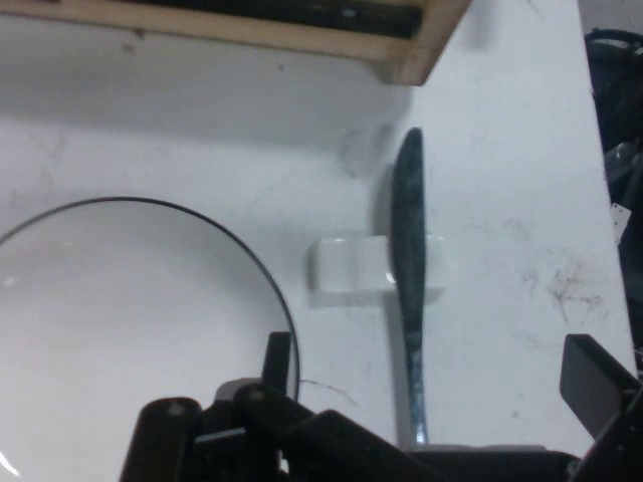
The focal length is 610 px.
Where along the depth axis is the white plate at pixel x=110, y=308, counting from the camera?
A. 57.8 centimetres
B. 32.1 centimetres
B.

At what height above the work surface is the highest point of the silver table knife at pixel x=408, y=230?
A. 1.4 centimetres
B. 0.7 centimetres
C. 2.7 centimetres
C.

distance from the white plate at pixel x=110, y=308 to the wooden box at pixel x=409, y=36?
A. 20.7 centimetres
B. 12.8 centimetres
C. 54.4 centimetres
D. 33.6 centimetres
A.

